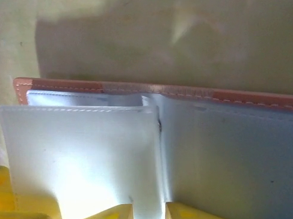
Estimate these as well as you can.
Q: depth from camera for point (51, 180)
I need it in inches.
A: About 3.5 in.
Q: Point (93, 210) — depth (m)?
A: About 0.094 m.
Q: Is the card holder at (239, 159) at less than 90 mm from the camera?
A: Yes.
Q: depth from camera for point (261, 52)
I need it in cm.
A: About 6.2 cm.
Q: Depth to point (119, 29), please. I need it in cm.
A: About 8.6 cm.
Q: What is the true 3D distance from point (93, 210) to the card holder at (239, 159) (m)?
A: About 0.061 m.
